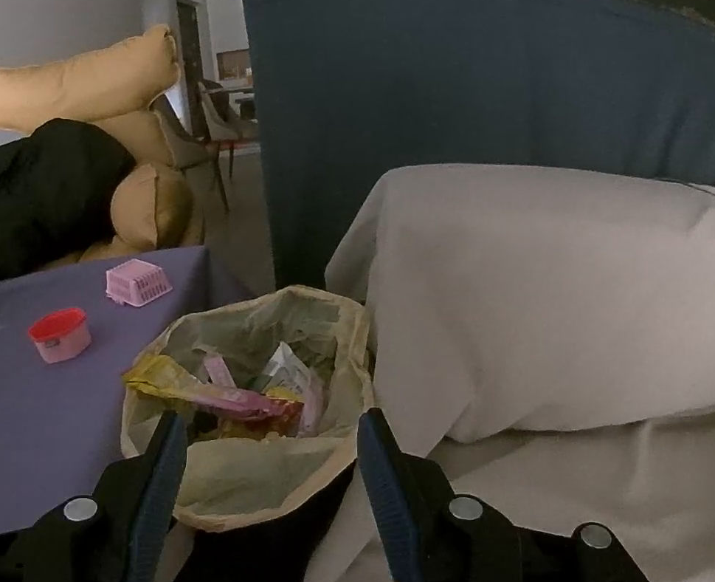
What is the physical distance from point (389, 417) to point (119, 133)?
117.4 centimetres

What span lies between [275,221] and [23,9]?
3289 millimetres

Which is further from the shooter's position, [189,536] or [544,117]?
[544,117]

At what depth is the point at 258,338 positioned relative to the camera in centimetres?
49.3

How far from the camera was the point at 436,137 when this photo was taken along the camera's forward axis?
1.873 ft

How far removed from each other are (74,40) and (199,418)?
3.884 meters

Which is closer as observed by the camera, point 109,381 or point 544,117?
point 109,381

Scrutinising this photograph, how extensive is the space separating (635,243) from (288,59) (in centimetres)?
45.2

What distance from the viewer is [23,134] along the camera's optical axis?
1098mm

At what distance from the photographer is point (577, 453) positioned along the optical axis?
0.367 meters

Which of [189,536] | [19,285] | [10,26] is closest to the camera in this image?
[189,536]

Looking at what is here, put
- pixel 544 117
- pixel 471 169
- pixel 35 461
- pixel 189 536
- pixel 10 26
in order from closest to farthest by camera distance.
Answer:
1. pixel 35 461
2. pixel 189 536
3. pixel 471 169
4. pixel 544 117
5. pixel 10 26

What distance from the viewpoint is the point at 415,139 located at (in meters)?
0.573

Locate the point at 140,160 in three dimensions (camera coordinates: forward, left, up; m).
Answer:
(1.074, 0.558, 0.352)

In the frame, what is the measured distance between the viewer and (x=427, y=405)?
0.326 m

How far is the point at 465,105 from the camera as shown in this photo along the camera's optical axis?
55.0 centimetres

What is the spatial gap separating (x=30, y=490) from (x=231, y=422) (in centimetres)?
17.7

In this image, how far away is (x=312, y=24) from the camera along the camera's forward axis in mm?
509

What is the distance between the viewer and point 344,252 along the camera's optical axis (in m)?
0.632

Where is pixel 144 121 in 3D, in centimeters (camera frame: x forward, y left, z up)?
(115.3, 59.5, 50.0)

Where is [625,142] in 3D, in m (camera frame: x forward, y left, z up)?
(0.554, -0.395, 0.210)

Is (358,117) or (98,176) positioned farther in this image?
(98,176)

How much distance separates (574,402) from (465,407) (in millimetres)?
115
